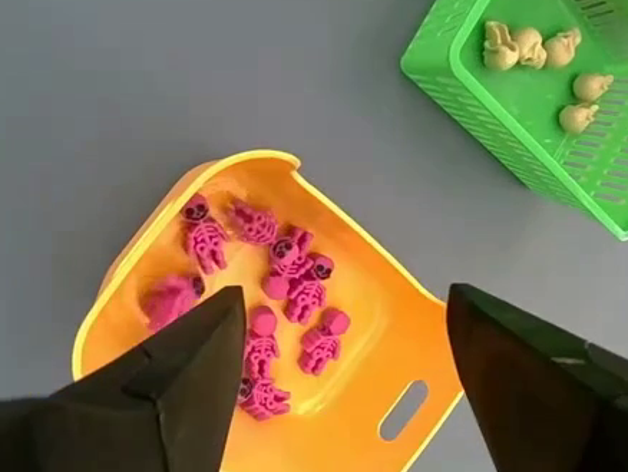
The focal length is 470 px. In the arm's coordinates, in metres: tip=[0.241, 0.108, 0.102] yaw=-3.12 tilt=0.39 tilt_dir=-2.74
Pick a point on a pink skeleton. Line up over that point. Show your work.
Pink skeleton: pixel (207, 237)
Spot straight below the gripper: (247, 235)
Error right in the picture ≈ -0.017 m
Error up in the picture ≈ 0.001 m
Picture right, in the arm's axes = (cos(yaw), sin(yaw)) = (cos(-3.12), sin(-3.12)) = (-1.000, -0.022)
Picture up, in the arm's axes = (-sin(yaw), cos(yaw)) = (0.022, -1.000)
Move = error right × picture right + error up × picture up = -0.017 × (-1.000, -0.022) + 0.001 × (0.022, -1.000) = (0.017, -0.001) m
New position = tip + move = (0.241, 0.108) + (0.017, -0.001) = (0.258, 0.107) m
Length of the move = √(0.017² + (-0.001)²) = 0.017 m
Lined up to begin with (within 0.02 m)? 0.017 < 0.02, so yes
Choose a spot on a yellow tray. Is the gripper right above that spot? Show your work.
Yellow tray: pixel (311, 452)
Spot straight below the gripper: (247, 235)
Error right in the picture ≈ 0.025 m
Error up in the picture ≈ -0.102 m
Picture right, in the arm's axes = (cos(yaw), sin(yaw)) = (cos(-3.12), sin(-3.12)) = (-1.000, -0.022)
Picture up, in the arm's axes = (-sin(yaw), cos(yaw)) = (0.022, -1.000)
Move = error right × picture right + error up × picture up = 0.025 × (-1.000, -0.022) + (-0.102) × (0.022, -1.000) = (-0.027, 0.101) m
New position = tip + move = (0.241, 0.108) + (-0.027, 0.101) = (0.214, 0.209) m
Length of the move = √((-0.027)² + 0.101²) = 0.105 m
Lined up (within 0.02 m)? 0.105 ≥ 0.02, so no
